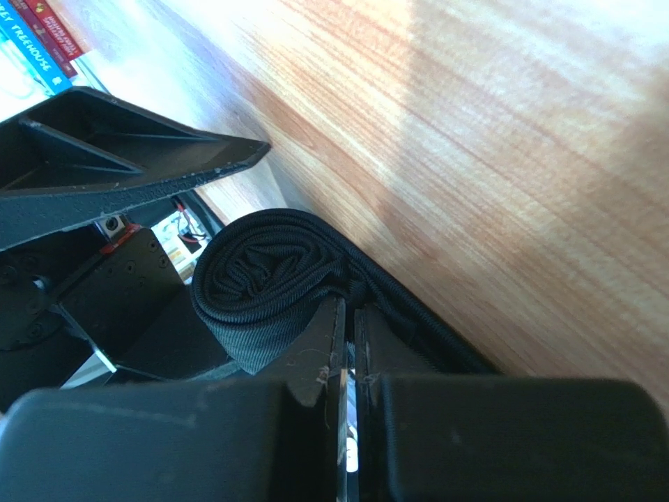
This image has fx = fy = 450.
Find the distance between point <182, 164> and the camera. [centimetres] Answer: 13.7
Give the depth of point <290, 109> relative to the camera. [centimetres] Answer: 11.0
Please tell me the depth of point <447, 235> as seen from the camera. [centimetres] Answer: 8.5
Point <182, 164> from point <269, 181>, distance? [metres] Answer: 0.045
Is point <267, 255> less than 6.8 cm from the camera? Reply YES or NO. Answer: NO
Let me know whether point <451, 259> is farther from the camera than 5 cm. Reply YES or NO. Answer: YES
